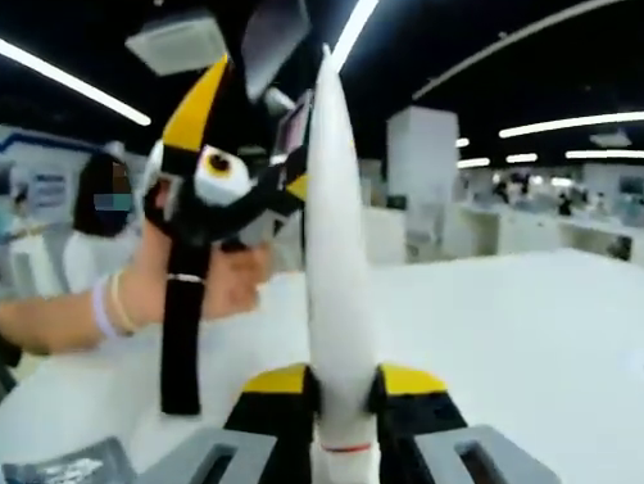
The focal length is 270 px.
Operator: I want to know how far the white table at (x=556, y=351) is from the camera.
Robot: About 17.8 centimetres.
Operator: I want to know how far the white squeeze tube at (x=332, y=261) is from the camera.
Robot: About 9.6 centimetres.
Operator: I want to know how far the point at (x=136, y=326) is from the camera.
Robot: About 19.1 centimetres.
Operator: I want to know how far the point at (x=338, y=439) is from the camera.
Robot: About 9.1 centimetres.
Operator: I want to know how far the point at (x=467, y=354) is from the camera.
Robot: About 21.1 centimetres.
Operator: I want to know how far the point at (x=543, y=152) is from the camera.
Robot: About 363.3 centimetres.
